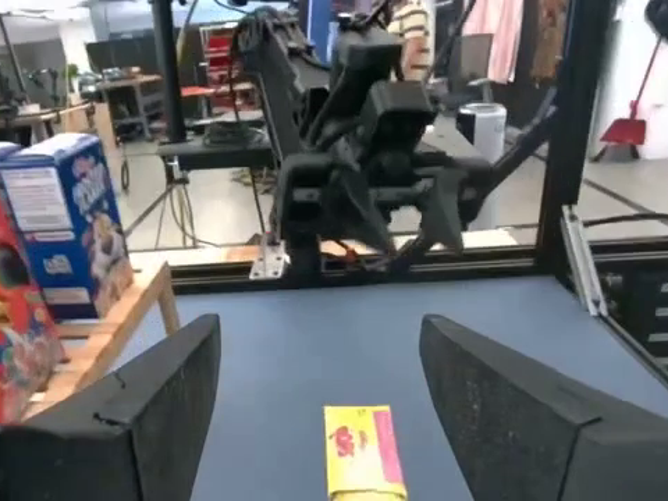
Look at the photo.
Looking at this frame, how far are the fingertips from the yellow box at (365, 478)? Answer: 16.5 cm
